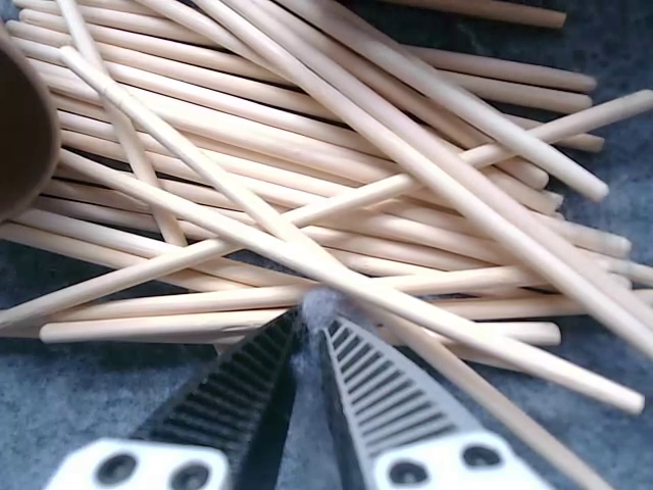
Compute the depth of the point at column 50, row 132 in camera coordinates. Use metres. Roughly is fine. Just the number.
0.12
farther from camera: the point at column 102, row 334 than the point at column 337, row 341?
yep
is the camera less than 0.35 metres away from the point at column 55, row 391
yep
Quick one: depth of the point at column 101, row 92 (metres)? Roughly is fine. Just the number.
0.13
